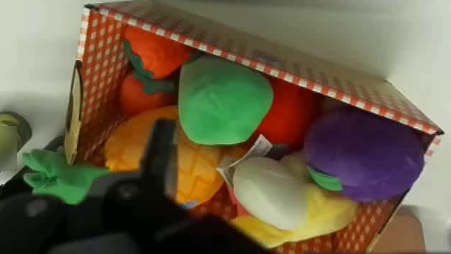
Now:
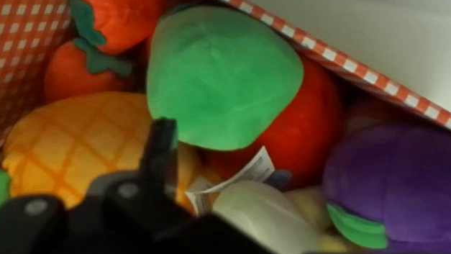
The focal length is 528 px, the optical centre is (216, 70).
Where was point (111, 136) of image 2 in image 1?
hidden
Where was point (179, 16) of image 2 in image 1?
[191, 66]
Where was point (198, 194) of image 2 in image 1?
[226, 168]
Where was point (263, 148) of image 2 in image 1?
[261, 135]
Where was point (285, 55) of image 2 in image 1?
[258, 86]
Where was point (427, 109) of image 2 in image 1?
[357, 103]
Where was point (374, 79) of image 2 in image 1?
[319, 89]
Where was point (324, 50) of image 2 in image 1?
[284, 76]
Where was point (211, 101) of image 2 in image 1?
[216, 122]
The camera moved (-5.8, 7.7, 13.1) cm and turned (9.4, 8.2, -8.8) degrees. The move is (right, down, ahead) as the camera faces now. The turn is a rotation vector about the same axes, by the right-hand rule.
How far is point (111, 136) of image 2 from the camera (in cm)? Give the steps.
Same point in image 1: hidden, so can't triangulate
Depth by eye ≈ 24.6 cm
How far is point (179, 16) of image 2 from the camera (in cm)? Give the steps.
Same point in image 1: (191, 66)
Lens distortion: small
With the camera's turn undone = (191, 66) rotated by (-9.4, -8.2, 8.8) degrees = (108, 144)
Parallax in y = 144 − 16 = 128 px
Pixels from centre = 144 − 70 = 74 px
Depth = (focal length × move down − pixels from centre × move ahead) / parallax = (528 × 7.7 − 74 × 13.1) / 128 = (4065.6 − 969.4) / 128 = 3096.2 / 128 = 24.2 cm
